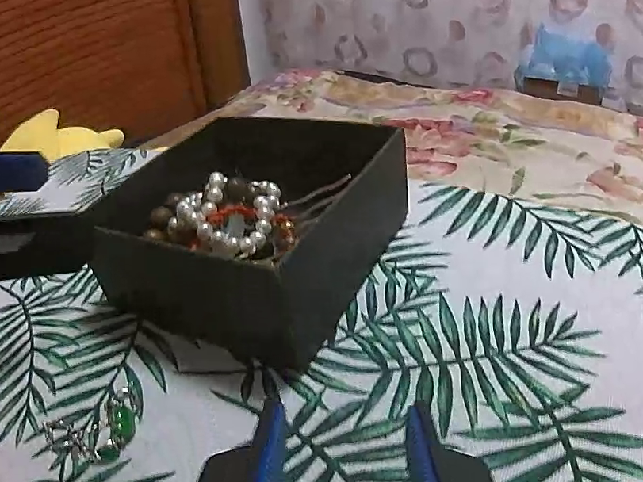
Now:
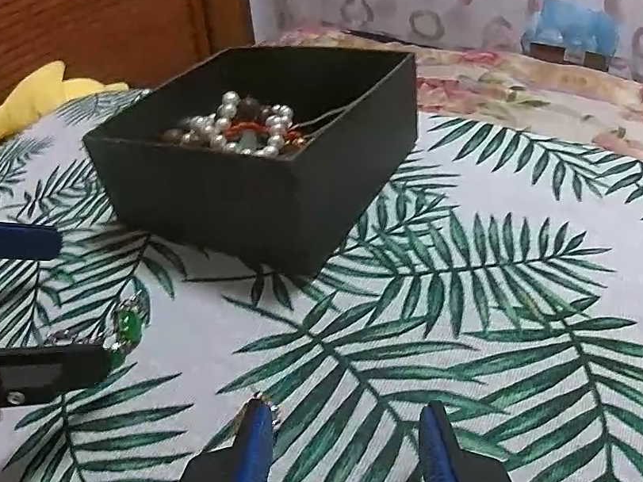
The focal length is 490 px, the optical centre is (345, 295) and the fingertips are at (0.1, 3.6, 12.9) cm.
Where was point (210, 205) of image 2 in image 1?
[198, 301]
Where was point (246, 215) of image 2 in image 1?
[234, 313]
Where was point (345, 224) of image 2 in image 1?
[334, 313]
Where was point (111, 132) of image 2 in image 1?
[100, 222]
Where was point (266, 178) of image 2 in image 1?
[256, 280]
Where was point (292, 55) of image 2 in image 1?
[279, 127]
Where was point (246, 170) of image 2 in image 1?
[235, 271]
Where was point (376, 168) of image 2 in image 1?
[366, 250]
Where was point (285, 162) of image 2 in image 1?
[269, 271]
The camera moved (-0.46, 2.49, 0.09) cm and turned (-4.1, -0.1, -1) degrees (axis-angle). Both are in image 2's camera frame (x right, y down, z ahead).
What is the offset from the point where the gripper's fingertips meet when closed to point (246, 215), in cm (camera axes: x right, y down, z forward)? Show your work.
Same point in image 1: (234, 313)
Lens distortion: small
With the camera's turn undone = (234, 313) rotated by (4.1, 0.1, 1) degrees = (235, 276)
Disparity in y = 276 − 215 = 61 px
Pixels from centre = 276 − 295 = -19 px
Depth = (focal length × move down − pixels from centre × move ahead) / disparity = (490 × 2.49 − (-19) × 0.09) / 61 = (1220.1 − (-1.71)) / 61 = 1221.81 / 61 = 20.0 cm
Right of the camera = (x − centre x) × depth / focal length = (246 − 345) × 20.0 / 490 = -4.0 cm
Down from the camera = (y − centre y) × depth / focal length = (215 − 295) × 20.0 / 490 = -3.3 cm
From the fingertips = (right, down, depth) − fingertips = (-4.0, -3.3, 20.0) − (0.1, 3.6, 12.9) = (-4.1, -6.9, 7.1) cm
Would the fingertips close on that exact spot? no
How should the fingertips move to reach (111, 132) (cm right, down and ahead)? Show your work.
Same point in image 1: (100, 222)
Lens distortion: too large to triangulate
Depth ≈ 22.3 cm
Right of the camera ≈ -12.1 cm
Down from the camera ≈ -8.5 cm
From the fingertips = (right, down, depth) − fingertips = (-12.1, -8.5, 22.3) − (0.1, 3.6, 12.9) = (-12.2, -12.1, 9.4) cm
Would the fingertips close on that exact spot? no
